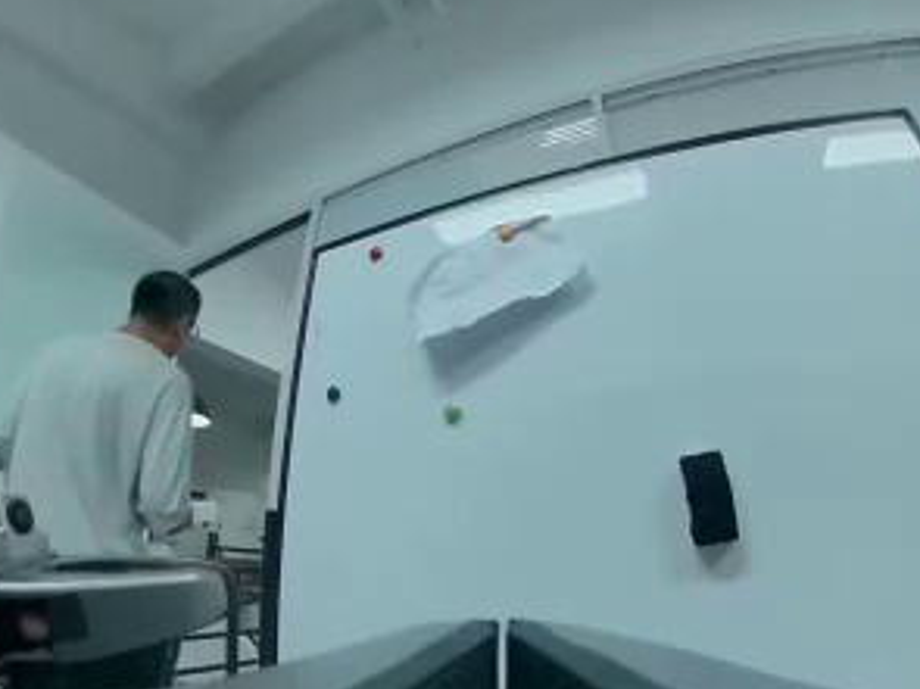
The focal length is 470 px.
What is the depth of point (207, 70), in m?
1.967
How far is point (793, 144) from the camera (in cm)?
62.9
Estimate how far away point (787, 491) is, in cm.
48.5
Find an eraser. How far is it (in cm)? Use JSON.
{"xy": [712, 503], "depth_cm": 49.4}
